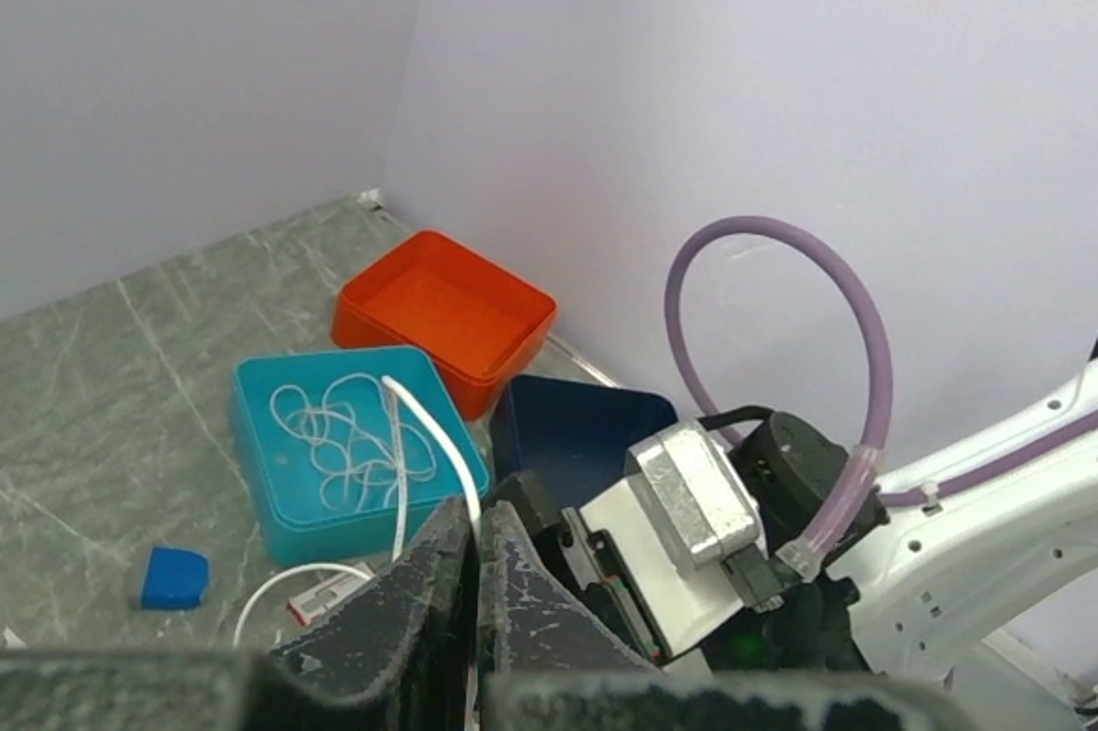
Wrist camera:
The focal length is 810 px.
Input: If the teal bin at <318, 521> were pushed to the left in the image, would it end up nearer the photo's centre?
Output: No.
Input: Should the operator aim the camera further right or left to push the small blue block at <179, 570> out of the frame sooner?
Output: Right.
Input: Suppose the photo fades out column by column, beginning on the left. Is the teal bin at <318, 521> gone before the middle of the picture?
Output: Yes.
